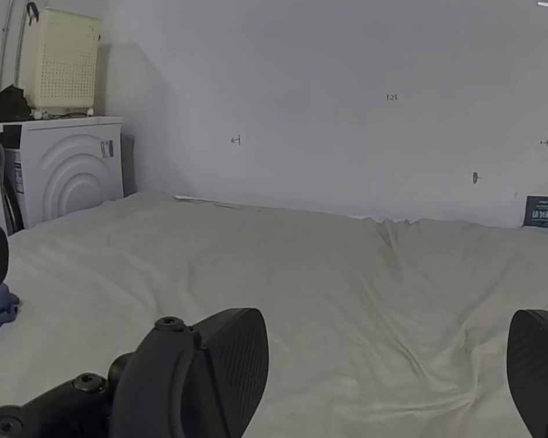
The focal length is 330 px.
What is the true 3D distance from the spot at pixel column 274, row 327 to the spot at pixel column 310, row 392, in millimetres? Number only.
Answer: 164
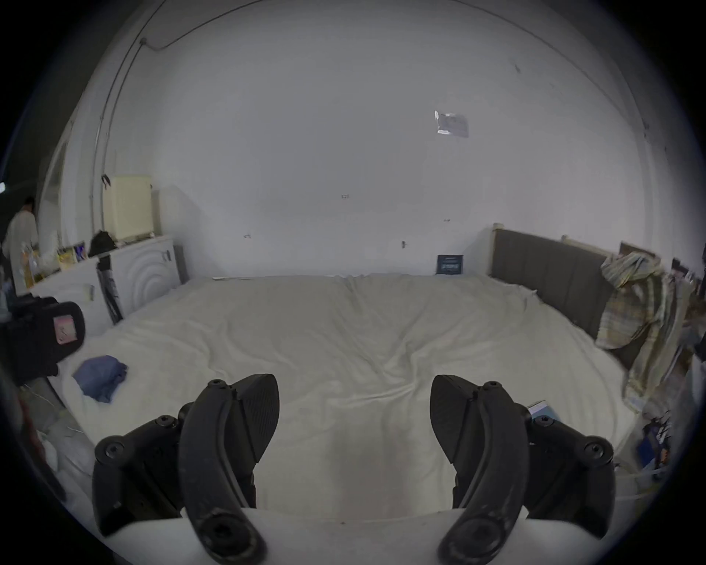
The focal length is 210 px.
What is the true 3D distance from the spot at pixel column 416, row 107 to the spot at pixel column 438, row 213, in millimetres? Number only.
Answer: 694
